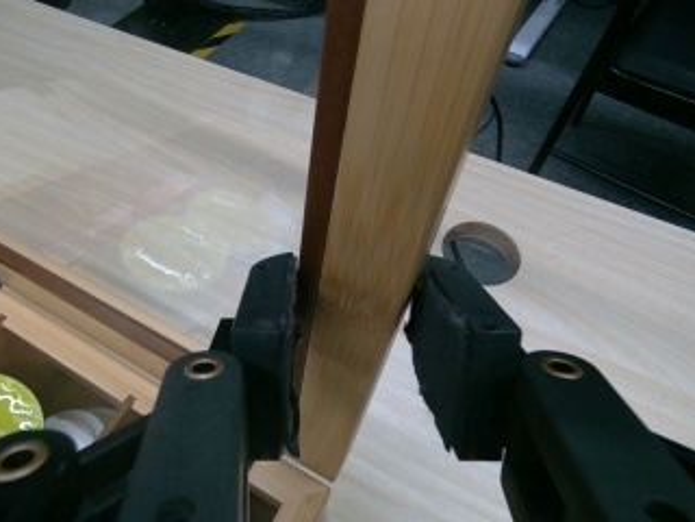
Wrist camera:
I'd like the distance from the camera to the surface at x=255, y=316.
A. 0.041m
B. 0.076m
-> B. 0.076m
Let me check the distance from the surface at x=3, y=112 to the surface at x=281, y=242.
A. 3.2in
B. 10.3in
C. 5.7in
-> B. 10.3in
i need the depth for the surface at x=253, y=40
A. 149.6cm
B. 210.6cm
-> A. 149.6cm
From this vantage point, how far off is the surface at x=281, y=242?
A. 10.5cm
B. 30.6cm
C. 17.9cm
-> B. 30.6cm
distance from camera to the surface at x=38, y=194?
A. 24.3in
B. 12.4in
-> B. 12.4in
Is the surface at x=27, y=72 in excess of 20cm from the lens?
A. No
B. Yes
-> B. Yes
